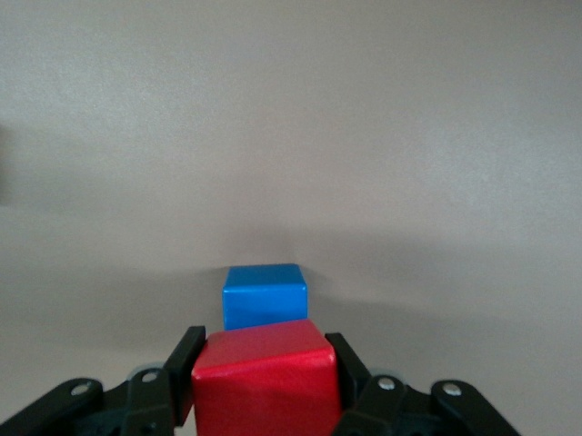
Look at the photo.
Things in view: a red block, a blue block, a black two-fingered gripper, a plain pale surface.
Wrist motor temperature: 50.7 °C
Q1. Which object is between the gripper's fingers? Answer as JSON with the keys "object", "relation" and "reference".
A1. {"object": "red block", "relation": "between", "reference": "gripper fingers"}

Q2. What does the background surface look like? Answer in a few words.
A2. A plain, pale grey surface

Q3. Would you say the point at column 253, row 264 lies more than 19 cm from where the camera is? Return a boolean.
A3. true

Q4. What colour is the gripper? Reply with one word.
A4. Black

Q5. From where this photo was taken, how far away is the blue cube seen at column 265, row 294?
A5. 20.3 cm from the camera.

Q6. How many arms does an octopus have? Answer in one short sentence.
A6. An octopus has eight arms.

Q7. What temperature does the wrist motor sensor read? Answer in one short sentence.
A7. The wrist motor temperature reads 50.7 °C.

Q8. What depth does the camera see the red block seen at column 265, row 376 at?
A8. Depth: 12.6 cm.

